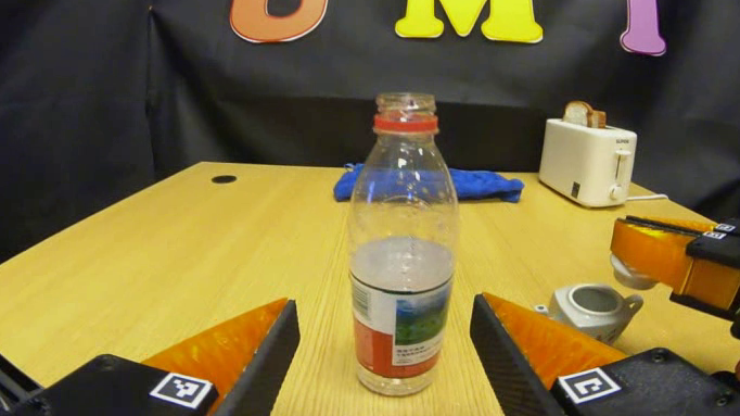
[request] With the camera turned upside down around its lens axis, which side of the teapot would the bottle at x=403, y=253 be on, right or left?
[reply] Right.
[request] To tow the teapot toward the nearer side edge of the picture, do you pull it left?
[reply] No.
